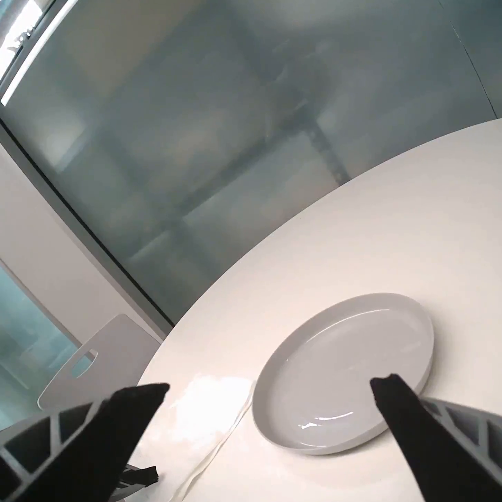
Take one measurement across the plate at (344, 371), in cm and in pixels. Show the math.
True span ≈ 18.0 cm
Opposite edges: (280, 446), (412, 299)
Span in the image = √((412 − 280)² + (446 − 299)²) = 198 px
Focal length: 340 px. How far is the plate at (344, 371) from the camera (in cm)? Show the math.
Depth = focal length × true span ÷ span in the image = 340 × 18.0 ÷ 198 = 30.9 cm
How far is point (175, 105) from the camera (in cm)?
97.7
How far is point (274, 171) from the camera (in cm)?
103.0
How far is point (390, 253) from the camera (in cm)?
44.4
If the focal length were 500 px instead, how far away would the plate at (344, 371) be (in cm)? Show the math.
Depth = focal length × true span ÷ span in the image = 500 × 18.0 ÷ 198 = 45.5 cm
